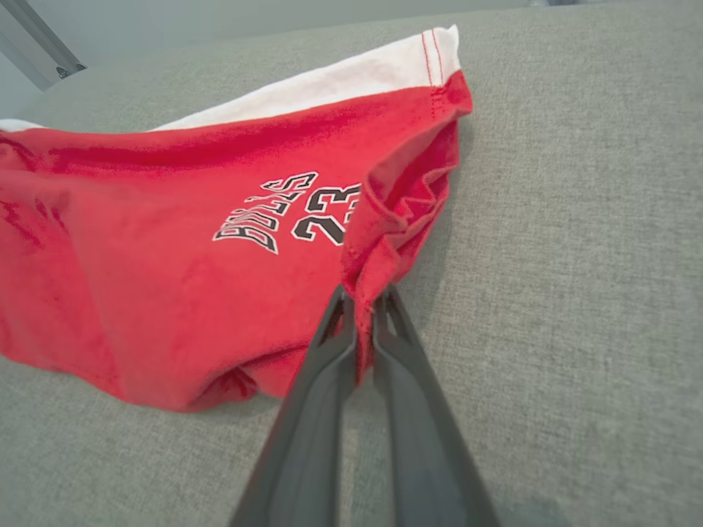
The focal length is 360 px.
From where the picture was taken, the spot at column 605, row 298 is about 0.119 m away.
Along the camera's viewing axis, the spot at column 146, row 186 is 0.190 m out.
The spot at column 591, row 452 sits 0.100 m from the camera.
Out of the spot at column 187, row 168 and the spot at column 315, row 404, the one further from the camera is the spot at column 187, row 168.
The camera sees the spot at column 443, row 214 at a depth of 0.152 m.
As far as I can tell, the spot at column 105, row 39 is 0.754 m from the camera.
The actual distance between the spot at column 105, row 39 and the spot at column 315, row 404 is close to 0.996 m.
From the spot at column 605, row 298 to the spot at column 187, row 168 it is 0.200 m.
